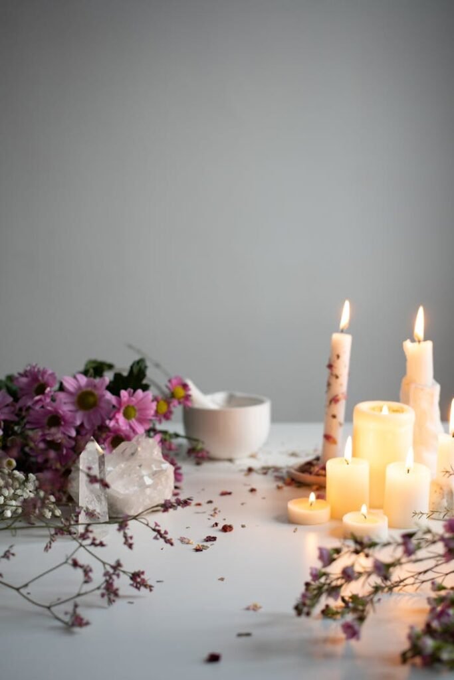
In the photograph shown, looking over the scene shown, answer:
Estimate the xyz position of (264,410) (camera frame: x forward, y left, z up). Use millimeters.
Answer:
(1416, -65, -122)

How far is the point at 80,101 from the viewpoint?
9.83 ft

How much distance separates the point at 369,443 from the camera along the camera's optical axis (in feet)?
3.77

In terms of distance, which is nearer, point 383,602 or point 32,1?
point 383,602

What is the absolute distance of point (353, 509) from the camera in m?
1.10

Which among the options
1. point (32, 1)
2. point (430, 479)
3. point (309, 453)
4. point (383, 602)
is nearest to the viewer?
point (383, 602)

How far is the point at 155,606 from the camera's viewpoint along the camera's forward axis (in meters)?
0.81

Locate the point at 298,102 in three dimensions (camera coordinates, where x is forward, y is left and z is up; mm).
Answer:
(3023, -266, 880)

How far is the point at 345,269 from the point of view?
3.09 m

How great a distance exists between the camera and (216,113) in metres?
3.01

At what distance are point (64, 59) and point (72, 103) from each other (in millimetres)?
159

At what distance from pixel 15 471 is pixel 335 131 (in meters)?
2.31

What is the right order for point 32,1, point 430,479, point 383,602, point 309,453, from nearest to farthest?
point 383,602 → point 430,479 → point 309,453 → point 32,1

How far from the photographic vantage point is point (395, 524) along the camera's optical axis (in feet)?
3.52

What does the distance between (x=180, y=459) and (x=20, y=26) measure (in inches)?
83.1

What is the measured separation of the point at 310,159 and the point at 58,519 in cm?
222

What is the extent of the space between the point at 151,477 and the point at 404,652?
19.1 inches

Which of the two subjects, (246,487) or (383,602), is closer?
(383,602)

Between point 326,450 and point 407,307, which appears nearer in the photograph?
point 326,450

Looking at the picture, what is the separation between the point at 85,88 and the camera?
299 centimetres

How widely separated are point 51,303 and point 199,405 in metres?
1.76

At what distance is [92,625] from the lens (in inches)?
30.1

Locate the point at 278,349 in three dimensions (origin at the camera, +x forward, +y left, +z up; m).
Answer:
(3.09, -0.20, -0.04)
